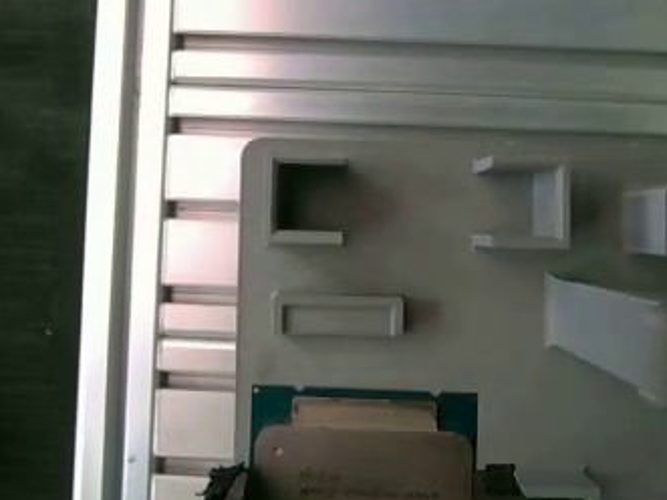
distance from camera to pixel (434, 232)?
Pixel (434, 232) has a depth from the camera of 370 mm.
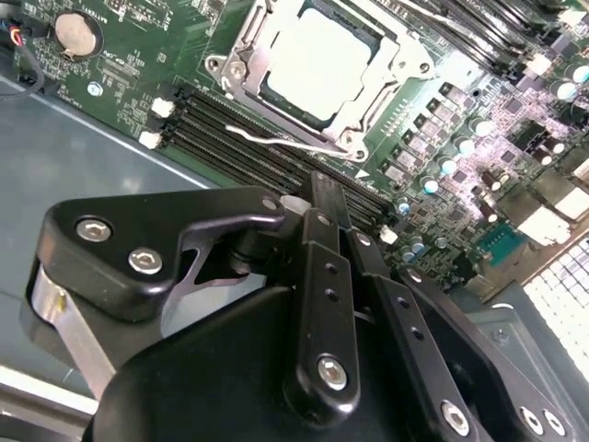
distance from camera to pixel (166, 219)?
Pixel (166, 219) has a depth from the camera of 85 mm.
